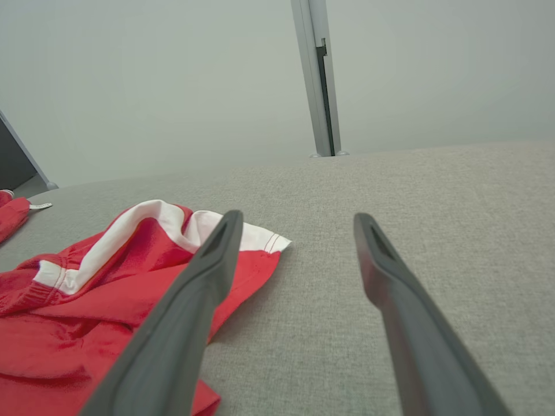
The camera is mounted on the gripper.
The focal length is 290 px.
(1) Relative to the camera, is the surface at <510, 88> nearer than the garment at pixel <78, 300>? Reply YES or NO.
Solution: NO
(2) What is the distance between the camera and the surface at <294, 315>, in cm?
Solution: Its depth is about 19.6 centimeters.
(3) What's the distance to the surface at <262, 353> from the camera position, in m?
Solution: The surface at <262, 353> sits about 0.180 meters away.
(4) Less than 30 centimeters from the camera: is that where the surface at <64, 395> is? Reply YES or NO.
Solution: YES
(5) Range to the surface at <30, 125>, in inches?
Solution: Estimated at 36.1 inches.
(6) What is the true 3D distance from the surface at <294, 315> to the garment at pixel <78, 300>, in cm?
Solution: Around 15.5 centimeters.
